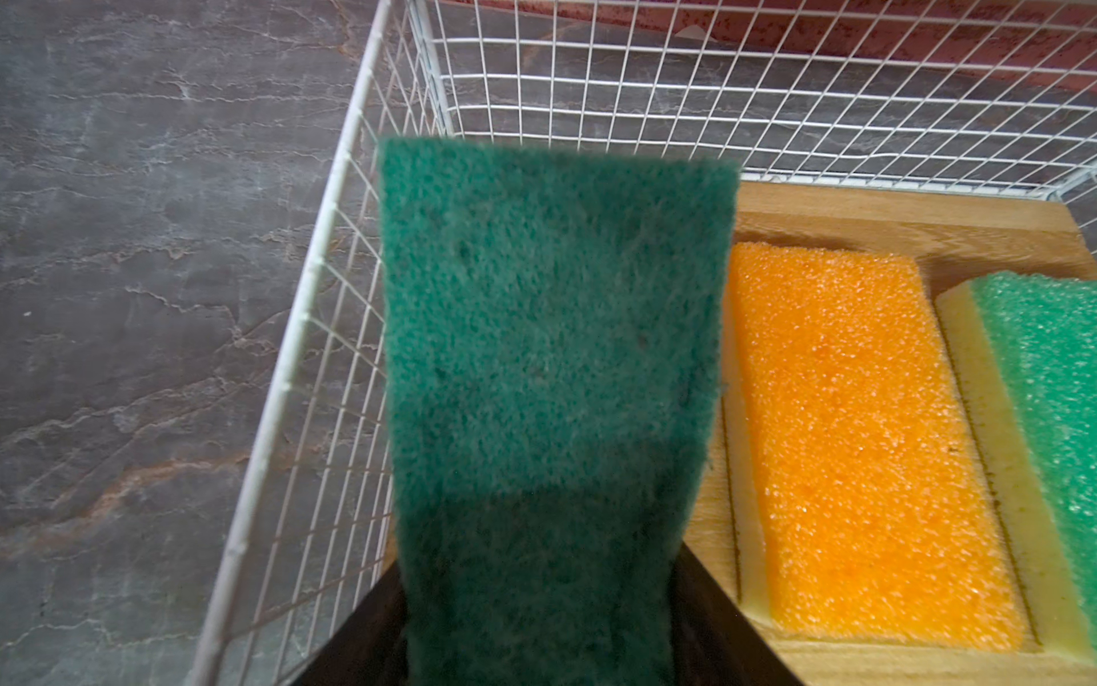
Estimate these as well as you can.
**Question:** Should a planner that only sees the right half of the picture be able to grasp the orange sponge @ (x=870, y=525)?
**Answer:** yes

**Question:** To tow the orange sponge @ (x=870, y=525) over to the green sponge @ (x=557, y=260), which way should the robot drag it, right or left?
**Answer:** left

